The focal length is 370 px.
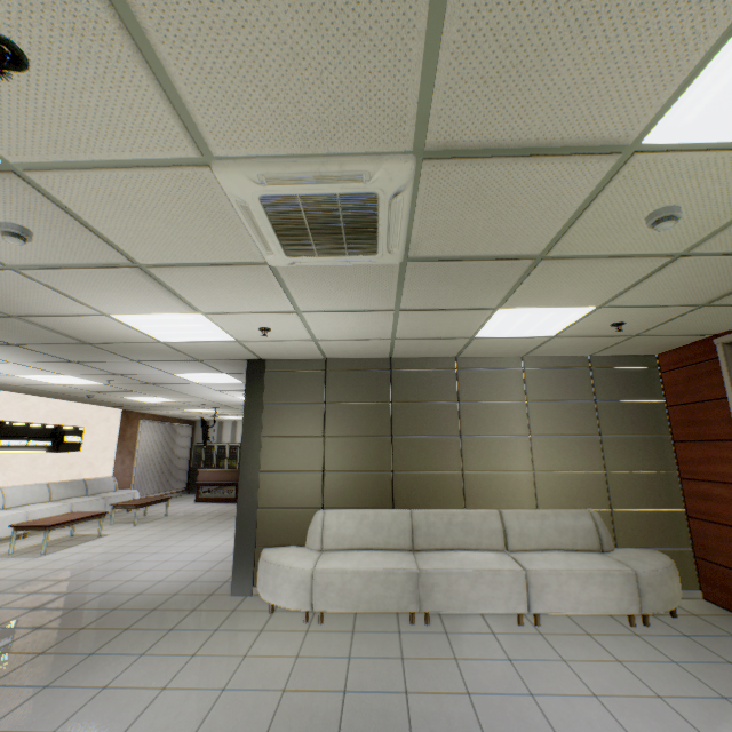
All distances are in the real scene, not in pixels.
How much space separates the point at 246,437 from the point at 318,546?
1.84 metres

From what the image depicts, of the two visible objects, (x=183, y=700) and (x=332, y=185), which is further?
(x=183, y=700)

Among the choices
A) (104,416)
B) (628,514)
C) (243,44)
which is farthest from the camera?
(104,416)

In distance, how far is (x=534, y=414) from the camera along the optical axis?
5.39 metres

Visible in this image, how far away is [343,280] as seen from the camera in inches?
120

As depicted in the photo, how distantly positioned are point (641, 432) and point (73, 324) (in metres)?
7.46

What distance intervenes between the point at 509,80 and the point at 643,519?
5834 millimetres

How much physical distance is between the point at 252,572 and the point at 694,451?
6.17 m

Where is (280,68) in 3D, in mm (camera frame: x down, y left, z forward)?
(-1095, 313, 1345)

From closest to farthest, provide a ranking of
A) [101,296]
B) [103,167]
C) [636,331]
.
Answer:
1. [103,167]
2. [101,296]
3. [636,331]

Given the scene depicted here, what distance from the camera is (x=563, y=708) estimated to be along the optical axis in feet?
9.11

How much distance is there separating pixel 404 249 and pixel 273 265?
0.97 meters

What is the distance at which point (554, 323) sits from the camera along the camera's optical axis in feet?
13.4

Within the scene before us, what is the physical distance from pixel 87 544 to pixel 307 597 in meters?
6.28

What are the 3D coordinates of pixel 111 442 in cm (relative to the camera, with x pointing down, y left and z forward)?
(251, 840, 1209)

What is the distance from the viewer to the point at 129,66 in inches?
52.7

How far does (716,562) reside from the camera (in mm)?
4574

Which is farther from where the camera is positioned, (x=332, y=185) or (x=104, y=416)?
(x=104, y=416)

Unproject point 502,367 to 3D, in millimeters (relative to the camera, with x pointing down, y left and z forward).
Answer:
(26, -2074, 5555)

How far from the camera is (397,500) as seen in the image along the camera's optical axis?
204 inches

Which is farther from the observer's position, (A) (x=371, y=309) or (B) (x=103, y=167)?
(A) (x=371, y=309)

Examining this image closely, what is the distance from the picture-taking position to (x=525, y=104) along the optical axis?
1.49m

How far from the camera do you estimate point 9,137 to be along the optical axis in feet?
5.38
